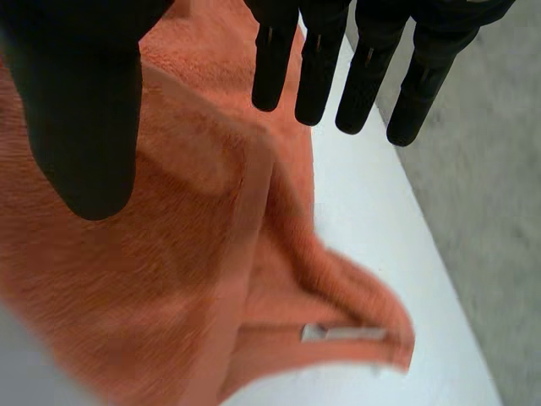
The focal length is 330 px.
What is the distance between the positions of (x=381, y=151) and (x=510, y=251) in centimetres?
22.6

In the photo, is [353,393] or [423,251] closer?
[353,393]

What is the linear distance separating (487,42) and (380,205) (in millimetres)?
294

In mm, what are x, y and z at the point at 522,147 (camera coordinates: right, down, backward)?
(346, -71, -447)

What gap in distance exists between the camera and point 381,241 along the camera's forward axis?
1.215ft

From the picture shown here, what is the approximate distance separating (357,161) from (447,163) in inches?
7.64

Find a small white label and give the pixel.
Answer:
(342, 332)

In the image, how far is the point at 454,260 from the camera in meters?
0.507

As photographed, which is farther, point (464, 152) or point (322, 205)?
point (464, 152)

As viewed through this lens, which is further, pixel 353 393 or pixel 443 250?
pixel 443 250

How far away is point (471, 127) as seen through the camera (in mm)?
487

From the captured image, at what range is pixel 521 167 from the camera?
17.65 inches

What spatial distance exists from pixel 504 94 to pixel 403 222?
230 mm

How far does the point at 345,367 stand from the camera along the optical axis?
0.784 ft

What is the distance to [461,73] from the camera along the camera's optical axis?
493 mm

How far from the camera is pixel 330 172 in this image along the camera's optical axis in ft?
1.124

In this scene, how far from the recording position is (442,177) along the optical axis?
514 mm

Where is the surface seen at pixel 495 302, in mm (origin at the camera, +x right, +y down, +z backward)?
(328, 147, -474)
